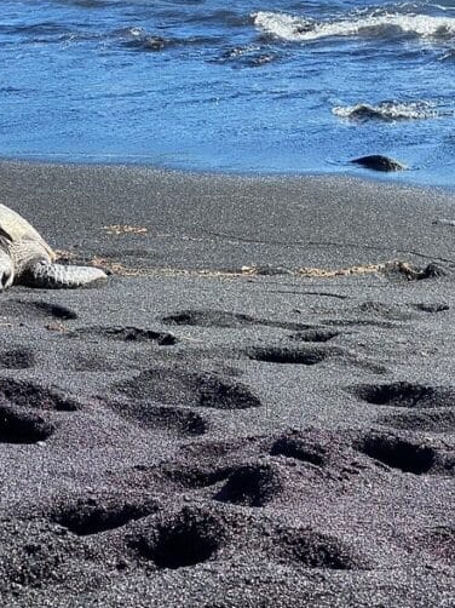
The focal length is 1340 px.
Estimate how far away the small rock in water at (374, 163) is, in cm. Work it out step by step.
Edge pixels: (349, 161), (406, 167)
True size ≈ 34.0 cm
Size in pixels = √((406 − 349)² + (167 − 161)²) = 57 px
Distance = focal length × true size ÷ size in pixels = 1340 × 34.0 ÷ 57 = 799.3 cm
